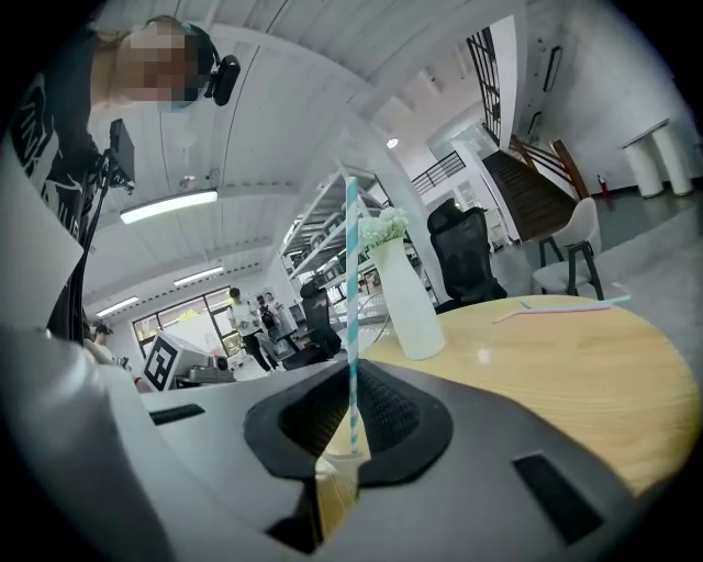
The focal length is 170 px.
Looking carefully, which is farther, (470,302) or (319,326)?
(319,326)

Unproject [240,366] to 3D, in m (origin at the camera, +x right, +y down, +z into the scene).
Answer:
(-3.298, 2.530, 3.978)

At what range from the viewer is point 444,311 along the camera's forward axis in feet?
3.840

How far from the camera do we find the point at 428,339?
286mm

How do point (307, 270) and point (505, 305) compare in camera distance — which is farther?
point (307, 270)

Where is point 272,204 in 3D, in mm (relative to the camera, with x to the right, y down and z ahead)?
(-1536, -1438, 2851)

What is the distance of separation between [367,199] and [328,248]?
0.793 m

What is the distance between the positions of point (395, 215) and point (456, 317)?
0.317m

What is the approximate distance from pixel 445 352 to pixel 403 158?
26.214 feet

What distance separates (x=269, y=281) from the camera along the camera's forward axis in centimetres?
502.6

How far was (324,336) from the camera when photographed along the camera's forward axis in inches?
62.48

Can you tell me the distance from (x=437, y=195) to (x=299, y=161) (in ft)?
18.814

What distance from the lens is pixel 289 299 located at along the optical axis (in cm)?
512.6

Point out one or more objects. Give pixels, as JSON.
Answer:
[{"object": "straw", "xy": [352, 285]}]

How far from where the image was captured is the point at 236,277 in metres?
4.497

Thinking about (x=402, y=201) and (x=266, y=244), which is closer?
(x=402, y=201)

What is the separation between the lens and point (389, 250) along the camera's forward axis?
0.986ft

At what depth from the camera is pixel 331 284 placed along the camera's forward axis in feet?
6.632
